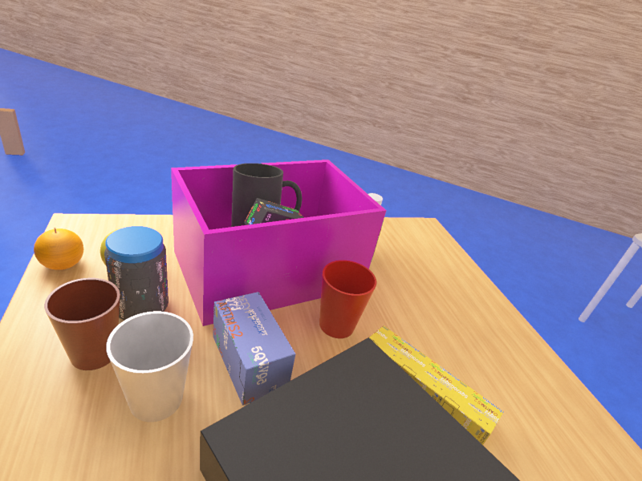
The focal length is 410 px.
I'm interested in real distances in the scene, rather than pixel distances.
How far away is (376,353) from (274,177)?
12.40 inches

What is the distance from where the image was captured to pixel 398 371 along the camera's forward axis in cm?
51.8

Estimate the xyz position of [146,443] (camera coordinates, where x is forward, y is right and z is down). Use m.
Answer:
(0.468, -0.200, 0.233)

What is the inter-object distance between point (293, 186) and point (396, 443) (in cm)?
42.5

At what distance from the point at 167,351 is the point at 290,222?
0.237 m

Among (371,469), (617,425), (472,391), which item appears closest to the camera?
(371,469)

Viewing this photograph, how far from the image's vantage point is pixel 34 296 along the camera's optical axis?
2.030ft

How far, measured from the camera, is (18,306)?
59.8 cm

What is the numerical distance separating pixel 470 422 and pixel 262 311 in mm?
309

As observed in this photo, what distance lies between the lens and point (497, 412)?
0.539m

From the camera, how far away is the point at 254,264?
1.982 ft

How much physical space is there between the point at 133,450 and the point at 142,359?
0.102m

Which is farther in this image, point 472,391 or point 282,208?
point 282,208

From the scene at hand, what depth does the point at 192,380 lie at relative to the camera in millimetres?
546

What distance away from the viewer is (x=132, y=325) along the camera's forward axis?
47.9 cm

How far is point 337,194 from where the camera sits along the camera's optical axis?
785 millimetres

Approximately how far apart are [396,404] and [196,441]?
0.782ft

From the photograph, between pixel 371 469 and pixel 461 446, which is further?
pixel 461 446

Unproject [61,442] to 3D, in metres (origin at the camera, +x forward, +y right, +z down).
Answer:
(0.454, -0.288, 0.224)

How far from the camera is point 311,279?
2.245 feet

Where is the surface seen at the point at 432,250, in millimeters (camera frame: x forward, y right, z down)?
(922, 253, 23)

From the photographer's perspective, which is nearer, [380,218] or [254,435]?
[254,435]

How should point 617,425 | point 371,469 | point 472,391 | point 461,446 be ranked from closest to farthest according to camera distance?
1. point 371,469
2. point 461,446
3. point 472,391
4. point 617,425
